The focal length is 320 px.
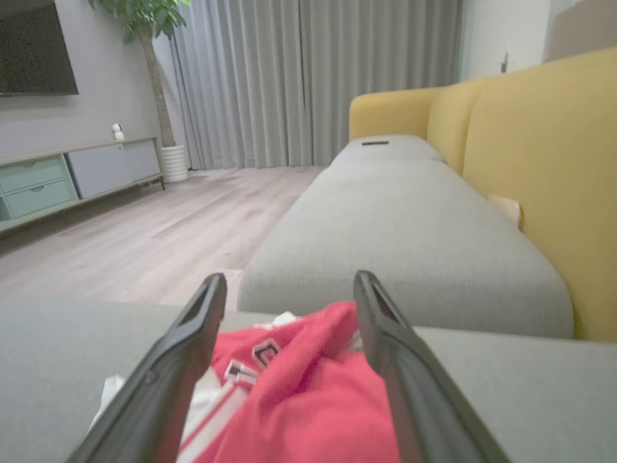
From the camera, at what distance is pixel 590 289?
1.612ft

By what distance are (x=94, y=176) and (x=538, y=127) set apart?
2.542 m

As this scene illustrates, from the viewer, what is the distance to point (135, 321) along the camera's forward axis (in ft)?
1.234

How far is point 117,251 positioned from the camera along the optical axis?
1585 mm

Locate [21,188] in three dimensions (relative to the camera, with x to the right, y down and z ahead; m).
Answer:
(-1.669, -0.255, 1.720)

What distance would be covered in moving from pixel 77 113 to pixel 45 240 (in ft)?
3.893

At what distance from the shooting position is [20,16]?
1930 millimetres

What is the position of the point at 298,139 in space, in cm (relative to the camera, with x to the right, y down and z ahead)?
(-11.8, -103.1, 366.3)

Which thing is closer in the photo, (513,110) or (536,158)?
(536,158)

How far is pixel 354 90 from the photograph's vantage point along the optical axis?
11.141 ft

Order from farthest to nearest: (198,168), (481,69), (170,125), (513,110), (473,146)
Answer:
(198,168) > (170,125) > (481,69) > (473,146) > (513,110)

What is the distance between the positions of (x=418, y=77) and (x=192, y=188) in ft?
7.956

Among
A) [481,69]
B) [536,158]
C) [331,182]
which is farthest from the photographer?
[481,69]

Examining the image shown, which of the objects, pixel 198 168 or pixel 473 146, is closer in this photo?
pixel 473 146

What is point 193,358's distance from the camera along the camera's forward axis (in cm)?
7.5

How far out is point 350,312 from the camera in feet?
0.856

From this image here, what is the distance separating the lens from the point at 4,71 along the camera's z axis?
1.839 m

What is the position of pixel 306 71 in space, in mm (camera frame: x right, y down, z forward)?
(-23, -1651, 3412)

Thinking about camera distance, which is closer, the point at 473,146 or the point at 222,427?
the point at 222,427

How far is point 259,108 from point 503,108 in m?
3.050

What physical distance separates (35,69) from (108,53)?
2.789 ft

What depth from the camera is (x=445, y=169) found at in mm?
1214

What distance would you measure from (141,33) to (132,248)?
2.396 meters
